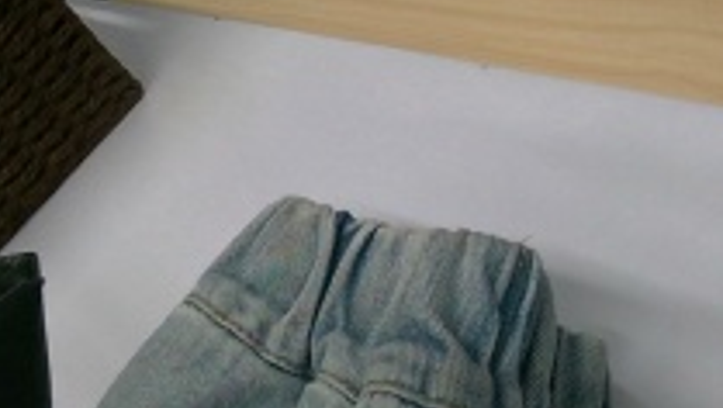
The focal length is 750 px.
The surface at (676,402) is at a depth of 0.199 m.
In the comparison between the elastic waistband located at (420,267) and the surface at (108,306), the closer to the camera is the elastic waistband located at (420,267).
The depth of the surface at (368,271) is 0.196 m.
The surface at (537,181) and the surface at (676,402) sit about 0.093 m from each other.
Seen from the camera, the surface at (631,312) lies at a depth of 0.220 m.
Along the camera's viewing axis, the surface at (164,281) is 0.324 m out.
